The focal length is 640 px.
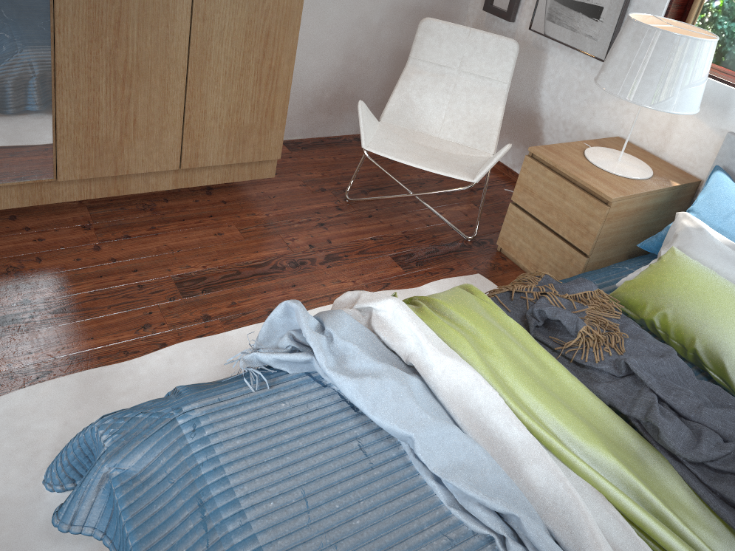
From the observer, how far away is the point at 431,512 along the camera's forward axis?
4.67ft

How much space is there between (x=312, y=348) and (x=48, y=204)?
1.46m

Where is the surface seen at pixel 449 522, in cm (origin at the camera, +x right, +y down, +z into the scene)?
(16, 49, 141)

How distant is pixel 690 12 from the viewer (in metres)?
2.65

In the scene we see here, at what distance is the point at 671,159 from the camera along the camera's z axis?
277 centimetres

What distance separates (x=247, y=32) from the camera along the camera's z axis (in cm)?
229

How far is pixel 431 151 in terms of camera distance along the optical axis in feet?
9.80

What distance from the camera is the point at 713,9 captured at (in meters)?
2.59

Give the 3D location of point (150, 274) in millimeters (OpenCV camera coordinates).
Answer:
(-767, -6, 2312)

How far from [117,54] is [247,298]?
95 cm

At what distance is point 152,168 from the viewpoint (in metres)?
2.42

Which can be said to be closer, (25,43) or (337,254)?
(25,43)

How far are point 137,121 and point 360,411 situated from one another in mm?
1370

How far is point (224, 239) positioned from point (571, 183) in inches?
54.0

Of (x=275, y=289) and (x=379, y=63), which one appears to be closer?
(x=275, y=289)

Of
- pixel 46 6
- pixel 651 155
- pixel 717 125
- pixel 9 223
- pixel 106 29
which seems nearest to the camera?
pixel 46 6

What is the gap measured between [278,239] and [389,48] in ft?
4.69

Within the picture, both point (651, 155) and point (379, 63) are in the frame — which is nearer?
point (651, 155)

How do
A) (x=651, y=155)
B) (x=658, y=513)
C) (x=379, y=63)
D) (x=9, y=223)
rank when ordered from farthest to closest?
(x=379, y=63) → (x=651, y=155) → (x=9, y=223) → (x=658, y=513)

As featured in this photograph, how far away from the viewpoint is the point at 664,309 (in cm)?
201

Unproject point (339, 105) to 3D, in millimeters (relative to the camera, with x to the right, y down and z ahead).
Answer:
(-156, -930, 3466)

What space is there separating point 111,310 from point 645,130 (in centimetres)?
232

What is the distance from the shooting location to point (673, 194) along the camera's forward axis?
259 cm
